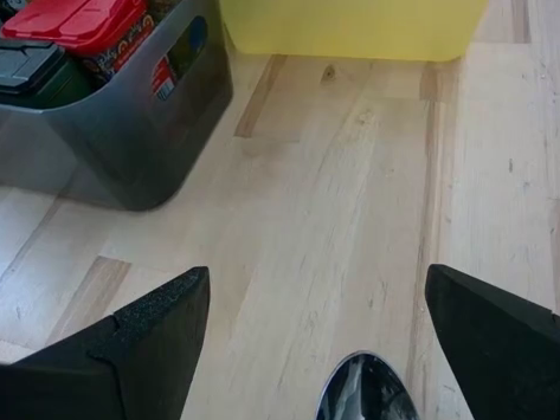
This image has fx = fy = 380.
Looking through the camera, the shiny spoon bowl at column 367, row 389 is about 5.1 inches away.
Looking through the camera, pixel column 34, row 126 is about 6.6 inches away.
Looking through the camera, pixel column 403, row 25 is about 9.6 inches away.
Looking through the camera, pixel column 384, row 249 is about 7.2 inches away.
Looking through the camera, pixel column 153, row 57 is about 7.0 inches away.
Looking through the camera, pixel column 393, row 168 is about 8.2 inches away.
